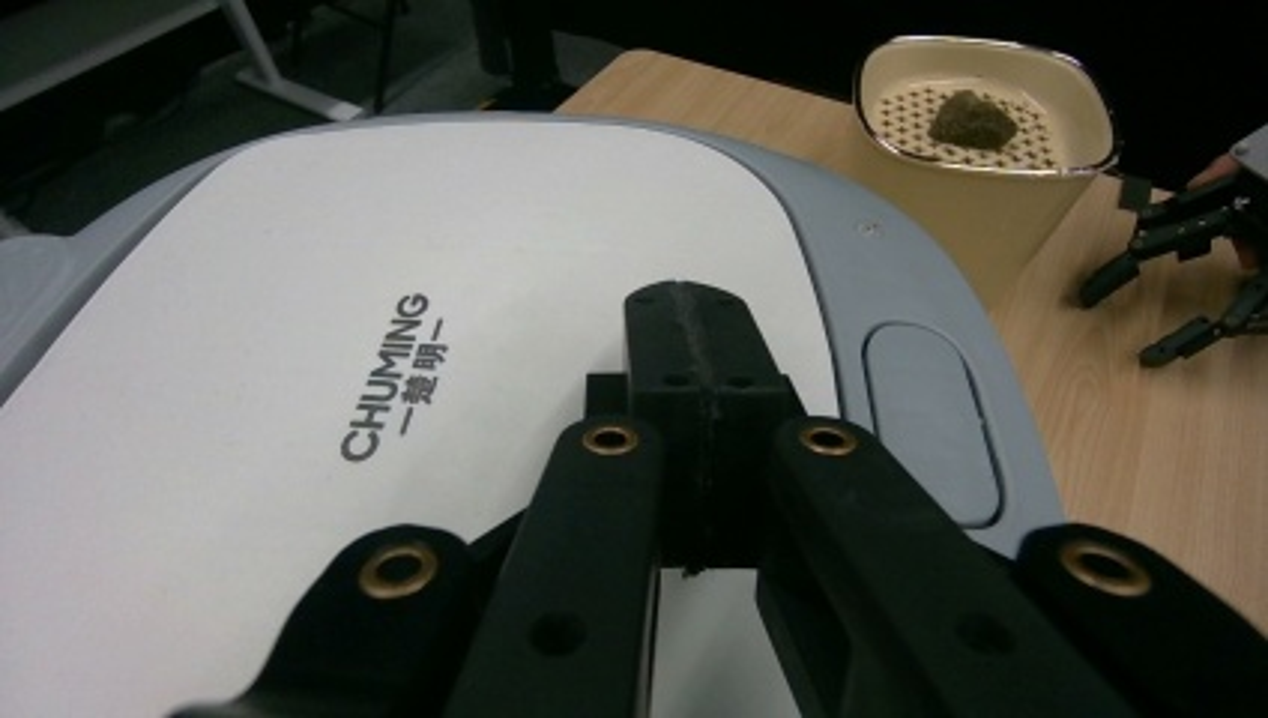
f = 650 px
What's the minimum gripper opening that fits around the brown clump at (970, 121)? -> Approximately 0.046 meters
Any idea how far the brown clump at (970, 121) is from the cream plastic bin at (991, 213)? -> Approximately 0.069 meters
